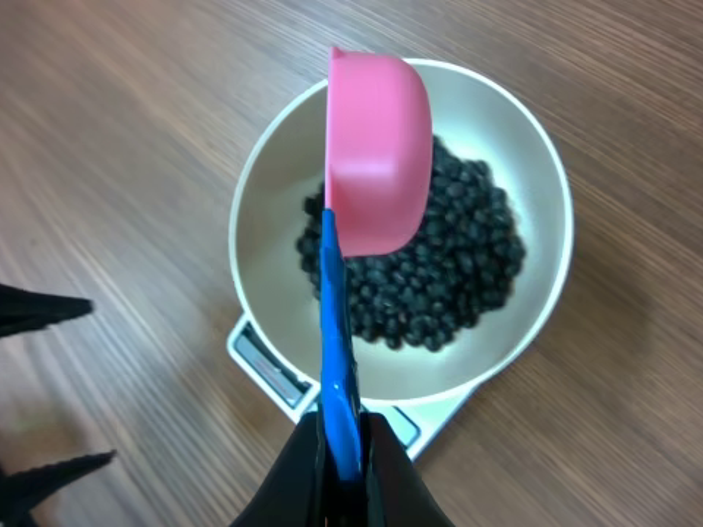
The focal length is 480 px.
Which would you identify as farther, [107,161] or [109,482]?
[107,161]

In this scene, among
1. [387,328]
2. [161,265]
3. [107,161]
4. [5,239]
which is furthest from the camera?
[5,239]

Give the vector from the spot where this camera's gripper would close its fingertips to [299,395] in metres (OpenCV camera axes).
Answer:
(-0.034, 0.056, 0.230)

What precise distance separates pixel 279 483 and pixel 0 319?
0.982 ft

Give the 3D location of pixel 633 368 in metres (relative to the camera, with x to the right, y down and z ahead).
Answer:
(0.165, 0.061, 0.277)

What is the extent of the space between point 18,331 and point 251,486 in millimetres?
193

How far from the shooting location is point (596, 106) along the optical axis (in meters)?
0.297

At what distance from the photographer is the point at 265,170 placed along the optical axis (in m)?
0.264

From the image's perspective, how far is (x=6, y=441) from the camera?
44.0 cm

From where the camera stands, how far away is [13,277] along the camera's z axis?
0.456m

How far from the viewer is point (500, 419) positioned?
0.299 metres

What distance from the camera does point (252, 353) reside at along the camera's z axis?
34.0 centimetres

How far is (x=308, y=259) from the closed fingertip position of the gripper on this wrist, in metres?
0.204

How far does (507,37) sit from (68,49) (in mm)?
412

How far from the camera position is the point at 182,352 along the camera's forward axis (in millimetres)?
382

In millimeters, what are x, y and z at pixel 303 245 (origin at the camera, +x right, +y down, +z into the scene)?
(-29, -11, 294)

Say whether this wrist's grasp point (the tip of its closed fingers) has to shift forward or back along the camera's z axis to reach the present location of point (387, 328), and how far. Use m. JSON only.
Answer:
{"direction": "forward", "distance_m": 0.184}

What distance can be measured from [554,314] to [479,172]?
3.98 inches

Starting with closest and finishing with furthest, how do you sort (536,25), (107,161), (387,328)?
(387,328) → (536,25) → (107,161)

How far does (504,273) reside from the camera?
262 millimetres

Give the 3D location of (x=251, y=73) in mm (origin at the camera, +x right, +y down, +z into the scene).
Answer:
(-82, -155, 385)

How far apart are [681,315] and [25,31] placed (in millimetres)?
629

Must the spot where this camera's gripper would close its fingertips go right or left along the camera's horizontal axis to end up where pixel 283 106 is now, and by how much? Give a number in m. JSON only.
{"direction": "left", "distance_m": 0.052}

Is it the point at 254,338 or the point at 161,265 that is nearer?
the point at 254,338

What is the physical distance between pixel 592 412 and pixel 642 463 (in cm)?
3.7

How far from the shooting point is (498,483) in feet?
0.971

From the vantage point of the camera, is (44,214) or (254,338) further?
(44,214)
